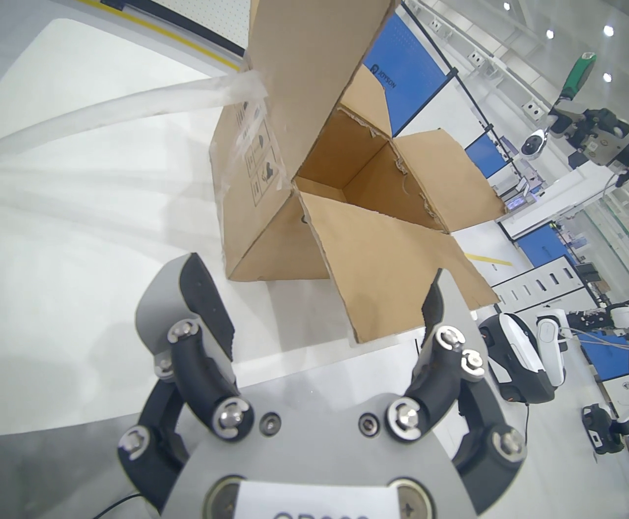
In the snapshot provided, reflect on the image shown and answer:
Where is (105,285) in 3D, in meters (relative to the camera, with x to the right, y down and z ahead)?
(-0.202, 0.024, 0.210)

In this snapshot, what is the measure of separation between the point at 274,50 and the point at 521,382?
2.381 metres

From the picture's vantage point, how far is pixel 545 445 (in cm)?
178.3

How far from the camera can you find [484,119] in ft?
10.197

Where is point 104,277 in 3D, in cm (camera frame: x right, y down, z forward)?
(-20.5, 1.7, 21.3)

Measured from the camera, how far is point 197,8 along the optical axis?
1.556 metres

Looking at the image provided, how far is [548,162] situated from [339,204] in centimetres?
817.2

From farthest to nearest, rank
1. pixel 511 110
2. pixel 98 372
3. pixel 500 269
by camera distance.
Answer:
pixel 511 110 → pixel 500 269 → pixel 98 372

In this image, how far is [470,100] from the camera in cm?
277.3

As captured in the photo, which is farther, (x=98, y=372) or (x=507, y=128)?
(x=507, y=128)

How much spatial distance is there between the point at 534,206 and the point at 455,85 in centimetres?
488.8

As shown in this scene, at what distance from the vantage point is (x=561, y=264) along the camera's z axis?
7.394 ft

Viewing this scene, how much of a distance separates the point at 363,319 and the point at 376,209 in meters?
0.381

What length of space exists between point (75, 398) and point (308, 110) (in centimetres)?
27.3

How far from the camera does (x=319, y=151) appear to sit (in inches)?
17.51

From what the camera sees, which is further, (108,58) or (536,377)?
(536,377)

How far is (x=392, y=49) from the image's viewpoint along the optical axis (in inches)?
82.78

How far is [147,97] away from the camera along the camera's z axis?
191mm

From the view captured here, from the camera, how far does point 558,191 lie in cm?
519.9

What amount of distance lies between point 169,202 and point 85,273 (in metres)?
0.123

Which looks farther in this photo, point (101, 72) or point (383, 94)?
point (383, 94)

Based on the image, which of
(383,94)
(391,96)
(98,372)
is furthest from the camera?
(391,96)

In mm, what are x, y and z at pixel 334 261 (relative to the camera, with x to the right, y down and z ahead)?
(10, 1, 160)
